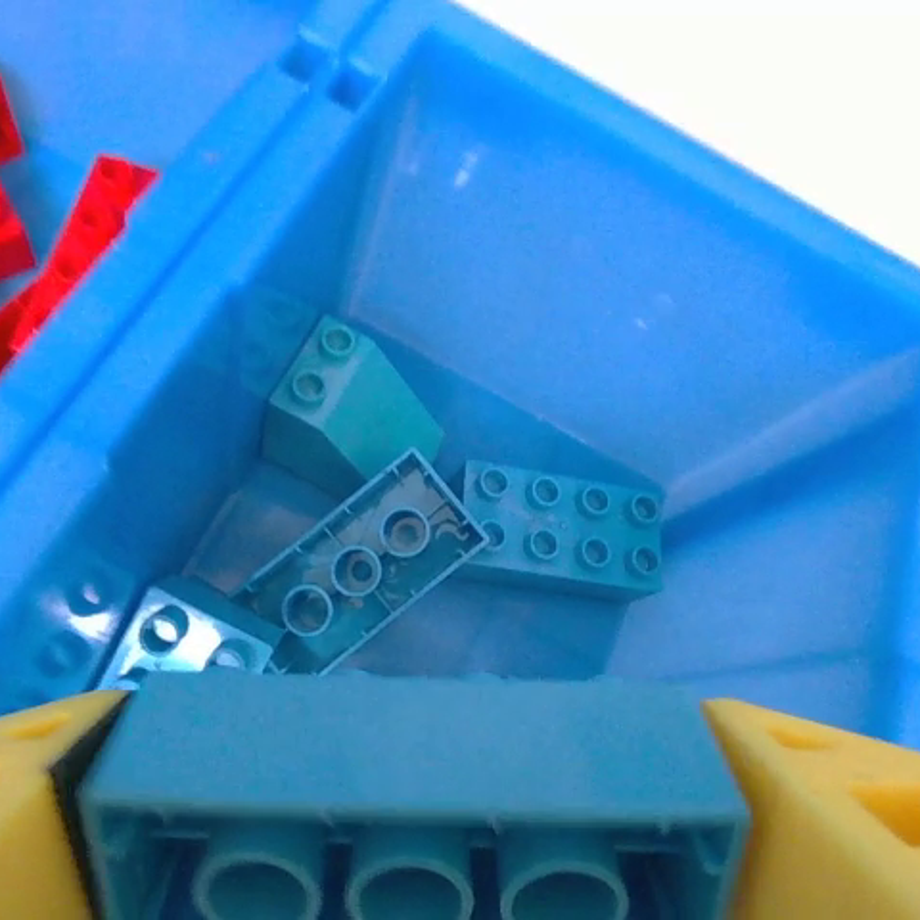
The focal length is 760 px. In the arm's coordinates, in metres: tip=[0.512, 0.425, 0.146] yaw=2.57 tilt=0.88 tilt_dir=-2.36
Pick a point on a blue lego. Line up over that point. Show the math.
Blue lego: pixel (376, 796)
Going straight down, the gripper lands at: (415, 729)
Offset right in the image ≈ -0.010 m
Offset up in the image ≈ -0.007 m
Image right, in the arm's axes = (cos(yaw), sin(yaw)) = (cos(2.57), sin(2.57)) = (-0.841, 0.541)
Image up, in the arm's axes = (-sin(yaw), cos(yaw)) = (-0.541, -0.841)
Move = offset right × image right + offset up × image up = -0.010 × (-0.841, 0.541) + (-0.007) × (-0.541, -0.841) = (0.012, 0.000) m
Goal = tip + move = (0.512, 0.425) + (0.012, 0.000) = (0.524, 0.425) m
Length of the move = √(0.012² + 0.000²) = 0.012 m
Lined up before moving (within 0.02 m)? 0.012 < 0.02, so yes
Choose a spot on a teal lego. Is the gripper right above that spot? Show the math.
Teal lego: pixel (345, 413)
Going straight down, the gripper lands at: (415, 729)
Offset right in the image ≈ 0.004 m
Offset up in the image ≈ 0.085 m
Image right, in the arm's axes = (cos(yaw), sin(yaw)) = (cos(2.57), sin(2.57)) = (-0.841, 0.541)
Image up, in the arm's axes = (-sin(yaw), cos(yaw)) = (-0.541, -0.841)
Move = offset right × image right + offset up × image up = 0.004 × (-0.841, 0.541) + 0.085 × (-0.541, -0.841) = (-0.049, -0.069) m
Goal = tip + move = (0.512, 0.425) + (-0.049, -0.069) = (0.463, 0.356) m
Length of the move = √((-0.049)² + (-0.069)²) = 0.085 m
Lined up (within 0.02 m)? 0.085 ≥ 0.02, so no
